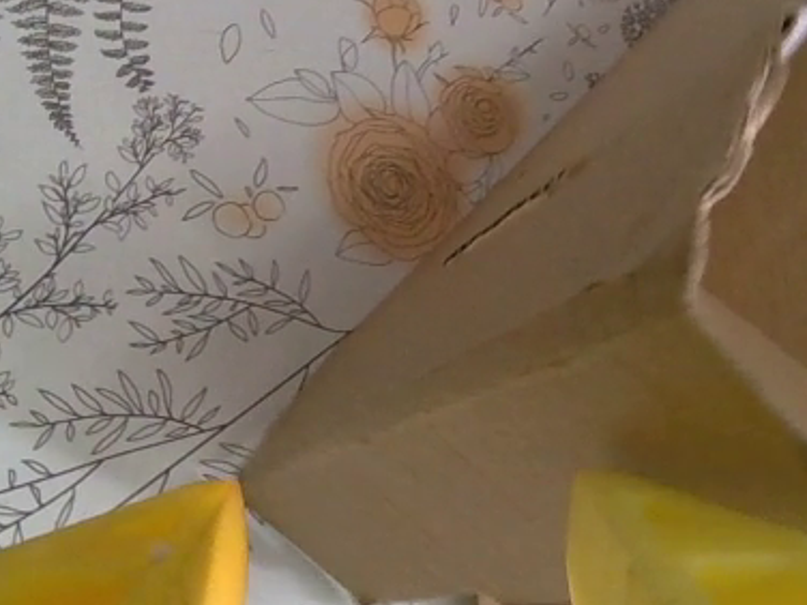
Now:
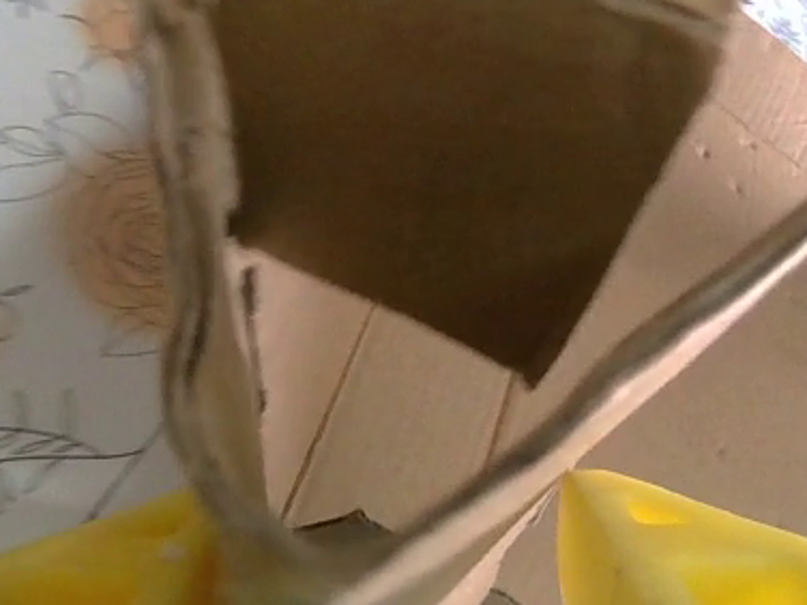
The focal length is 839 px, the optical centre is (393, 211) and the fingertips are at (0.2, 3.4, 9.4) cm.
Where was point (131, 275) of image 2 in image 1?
[366, 204]
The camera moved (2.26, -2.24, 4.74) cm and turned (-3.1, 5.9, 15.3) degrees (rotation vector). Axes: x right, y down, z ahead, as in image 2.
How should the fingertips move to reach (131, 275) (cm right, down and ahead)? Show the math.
Match in image 1: (366, 204)
Lens distortion: small
With the camera's turn undone = (366, 204) rotated by (3.1, -5.9, -15.3) degrees = (273, 178)
Shift in x = 273 - 131 = 142 px
Pixels from centre = 273 - 393 = -120 px
Depth = (focal length · move right - pixels from centre · move ahead) / shift = (839 · 2.26 - (-120) · 4.74) / 142 = (1896.14 - (-568.8)) / 142 = 2464.94 / 142 = 17.4 cm
Right of the camera = (x - centre x) · depth / focal length = (131 - 393) · 17.4 / 839 = -5.4 cm
Down from the camera = (y - centre y) · depth / focal length = (275 - 211) · 17.4 / 839 = 1.3 cm
From the fingertips = (right, down, depth) - fingertips = (-5.4, 1.3, 17.4) - (0.2, 3.4, 9.4) = (-5.6, -2.1, 8.0) cm
Would the fingertips close on that exact spot? no
